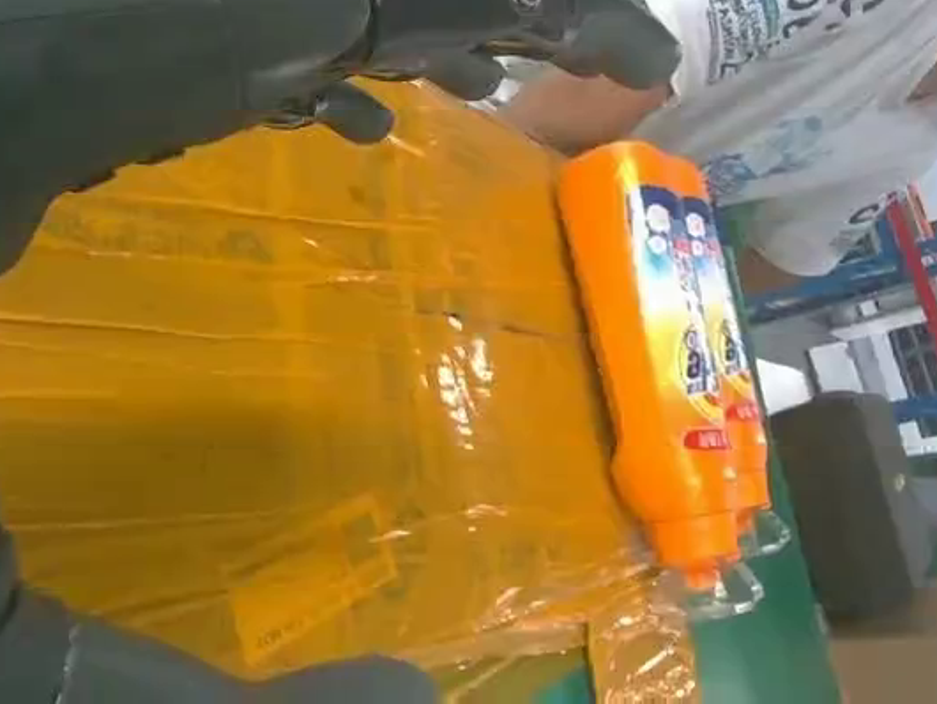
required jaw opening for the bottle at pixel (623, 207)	6.7 cm
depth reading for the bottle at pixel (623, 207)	49.0 cm
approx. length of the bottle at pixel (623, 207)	28.0 cm
